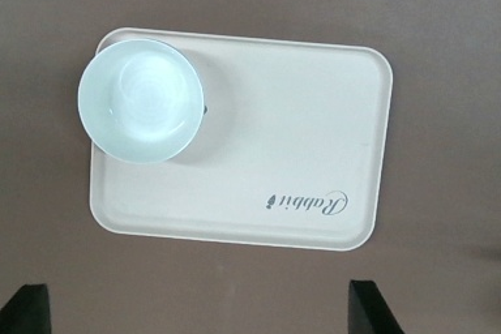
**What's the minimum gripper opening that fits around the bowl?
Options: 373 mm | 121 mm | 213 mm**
121 mm

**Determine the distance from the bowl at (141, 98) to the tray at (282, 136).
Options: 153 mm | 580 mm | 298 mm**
153 mm

